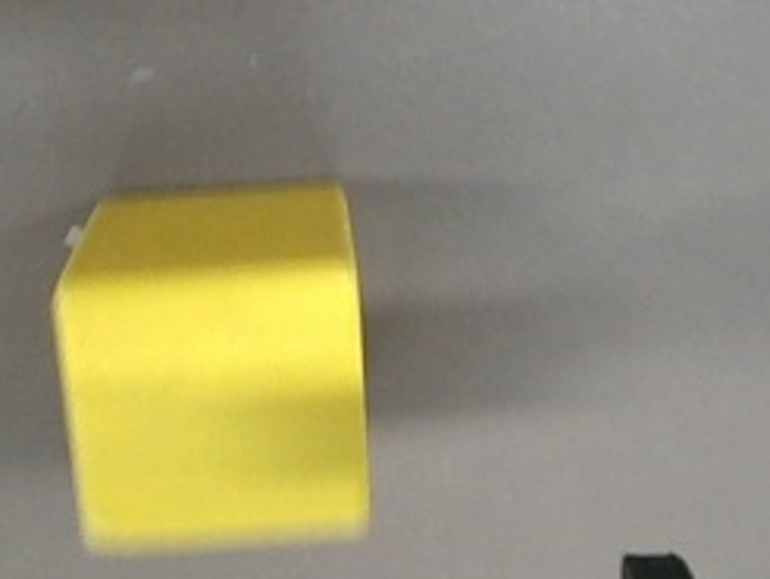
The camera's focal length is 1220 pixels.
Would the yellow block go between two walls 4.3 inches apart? yes
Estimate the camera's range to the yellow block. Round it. In camera coordinates, the yellow block has a depth of 8 inches.
